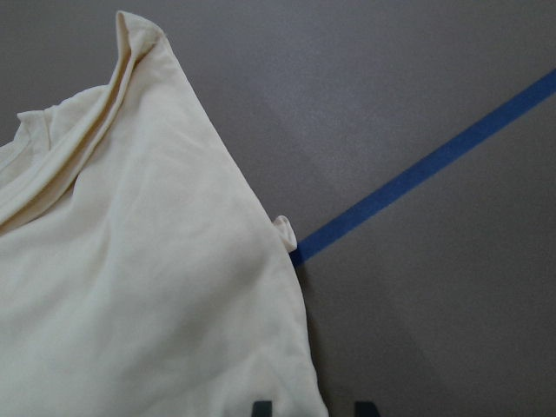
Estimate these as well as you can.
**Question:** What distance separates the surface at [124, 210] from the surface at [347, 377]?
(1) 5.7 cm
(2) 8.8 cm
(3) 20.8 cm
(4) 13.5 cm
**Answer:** (4) 13.5 cm

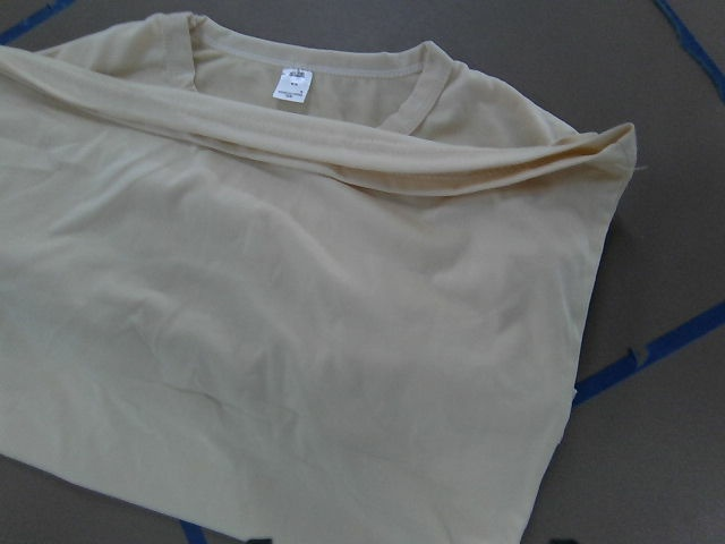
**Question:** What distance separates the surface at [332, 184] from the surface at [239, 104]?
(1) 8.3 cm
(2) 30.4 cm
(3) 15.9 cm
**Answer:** (1) 8.3 cm

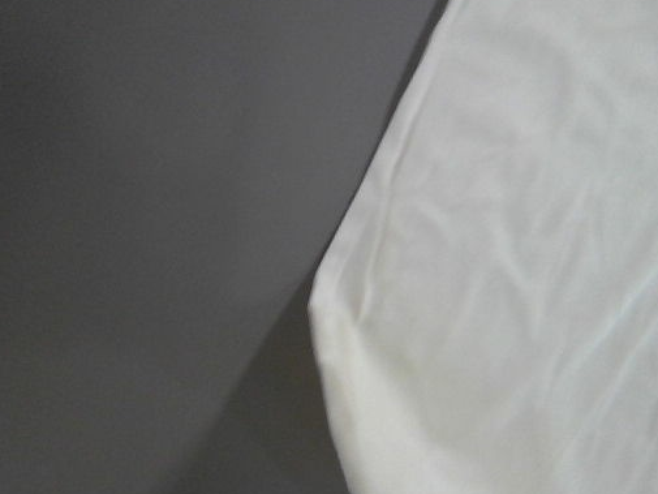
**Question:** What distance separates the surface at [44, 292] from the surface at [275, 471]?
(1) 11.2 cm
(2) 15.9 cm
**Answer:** (1) 11.2 cm

